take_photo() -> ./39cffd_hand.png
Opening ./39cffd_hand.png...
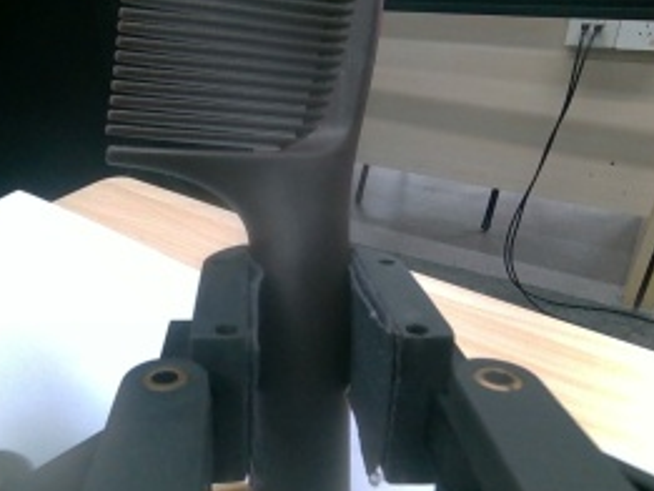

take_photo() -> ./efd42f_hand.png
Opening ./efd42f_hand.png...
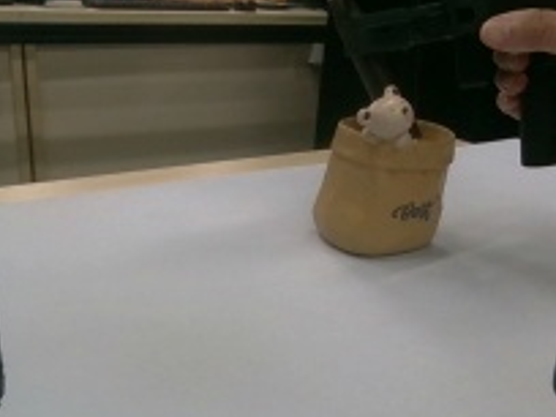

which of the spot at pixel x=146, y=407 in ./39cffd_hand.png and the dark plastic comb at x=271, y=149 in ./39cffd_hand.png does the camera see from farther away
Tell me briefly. The dark plastic comb at x=271, y=149 in ./39cffd_hand.png.
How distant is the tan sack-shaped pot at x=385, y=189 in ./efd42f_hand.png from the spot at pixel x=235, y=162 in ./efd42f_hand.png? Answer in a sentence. It's about 30 centimeters.
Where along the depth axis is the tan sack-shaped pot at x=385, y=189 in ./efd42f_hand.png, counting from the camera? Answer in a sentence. I'd estimate 37 centimeters.
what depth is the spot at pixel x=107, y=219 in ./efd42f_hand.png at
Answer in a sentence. The camera is 41 centimeters from the spot at pixel x=107, y=219 in ./efd42f_hand.png.
